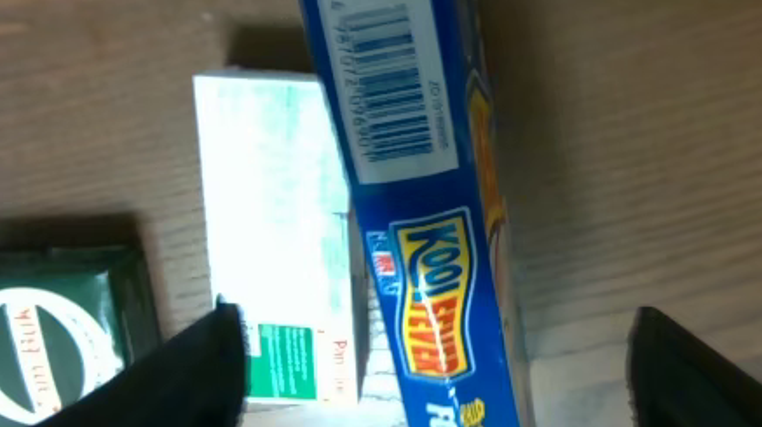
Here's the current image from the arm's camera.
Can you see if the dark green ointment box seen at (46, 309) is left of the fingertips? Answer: yes
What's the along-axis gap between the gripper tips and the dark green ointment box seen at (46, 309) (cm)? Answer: 7.8 cm
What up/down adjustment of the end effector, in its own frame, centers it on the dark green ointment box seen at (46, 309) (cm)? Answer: down: 6.0 cm
